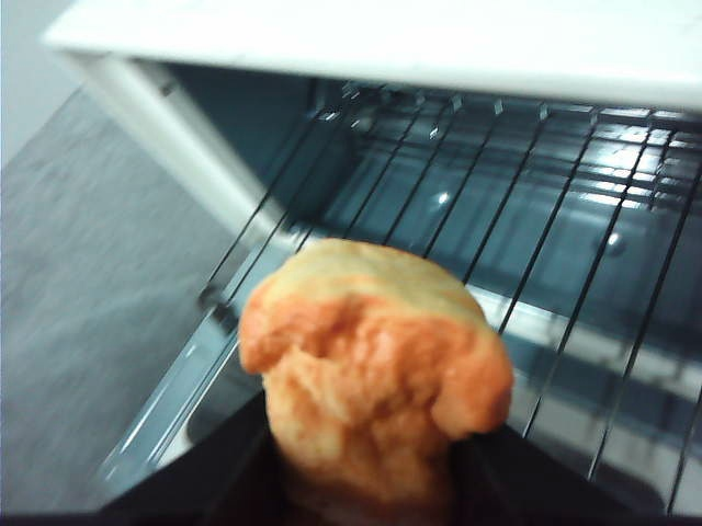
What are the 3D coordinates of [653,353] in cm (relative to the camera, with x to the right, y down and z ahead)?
(13.3, 4.2, 22.6)

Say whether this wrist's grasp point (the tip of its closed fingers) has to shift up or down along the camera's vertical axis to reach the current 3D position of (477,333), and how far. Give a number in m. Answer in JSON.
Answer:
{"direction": "up", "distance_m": 0.017}

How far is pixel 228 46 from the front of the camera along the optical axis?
0.437ft

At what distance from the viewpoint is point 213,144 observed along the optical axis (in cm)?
25.7

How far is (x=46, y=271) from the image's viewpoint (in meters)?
0.470

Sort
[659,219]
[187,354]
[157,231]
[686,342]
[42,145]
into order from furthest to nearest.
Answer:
[42,145], [157,231], [187,354], [659,219], [686,342]

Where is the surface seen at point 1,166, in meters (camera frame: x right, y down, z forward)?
(-0.447, -0.120, 0.618)

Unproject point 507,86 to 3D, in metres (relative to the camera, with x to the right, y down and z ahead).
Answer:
(0.028, -0.034, 0.096)

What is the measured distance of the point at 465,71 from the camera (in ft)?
0.320

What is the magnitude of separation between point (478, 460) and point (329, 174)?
0.271 meters

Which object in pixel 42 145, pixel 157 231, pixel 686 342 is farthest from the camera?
pixel 42 145

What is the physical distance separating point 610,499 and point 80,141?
0.647m

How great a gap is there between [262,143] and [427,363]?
227 millimetres

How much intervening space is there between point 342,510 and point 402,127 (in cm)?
28.7

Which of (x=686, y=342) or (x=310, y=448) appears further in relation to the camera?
(x=686, y=342)

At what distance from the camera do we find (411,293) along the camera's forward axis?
0.291 ft

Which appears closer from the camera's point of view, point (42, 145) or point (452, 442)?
point (452, 442)

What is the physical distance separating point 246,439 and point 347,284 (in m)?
0.032

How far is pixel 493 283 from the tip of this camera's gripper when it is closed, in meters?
0.164

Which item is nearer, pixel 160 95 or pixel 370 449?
pixel 370 449

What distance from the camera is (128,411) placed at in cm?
34.6

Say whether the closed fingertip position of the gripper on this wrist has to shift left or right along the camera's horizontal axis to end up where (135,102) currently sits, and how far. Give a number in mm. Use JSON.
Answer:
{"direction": "left", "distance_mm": 104}

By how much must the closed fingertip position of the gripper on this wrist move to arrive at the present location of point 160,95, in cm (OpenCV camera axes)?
(-9.2, -10.6, 10.5)

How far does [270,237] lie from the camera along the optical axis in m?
0.284

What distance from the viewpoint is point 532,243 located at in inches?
10.81

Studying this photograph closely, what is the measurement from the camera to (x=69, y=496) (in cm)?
32.6
